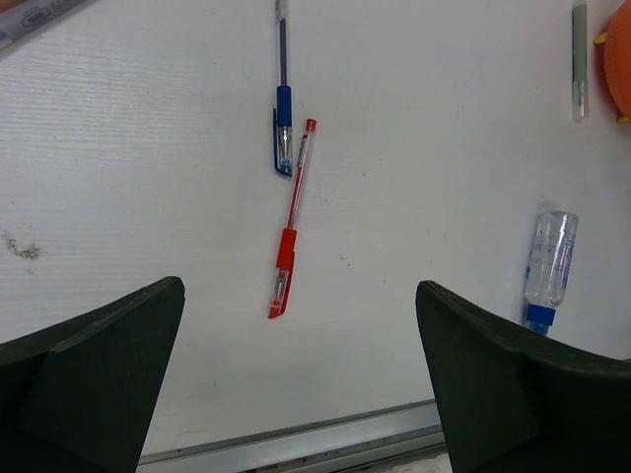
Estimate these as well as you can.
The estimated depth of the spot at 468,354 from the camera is 3.9 inches.
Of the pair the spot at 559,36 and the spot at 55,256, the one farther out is the spot at 559,36.
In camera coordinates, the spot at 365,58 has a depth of 12.0 inches.
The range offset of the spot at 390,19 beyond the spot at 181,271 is 2.1 inches.
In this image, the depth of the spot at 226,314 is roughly 10.6 inches.
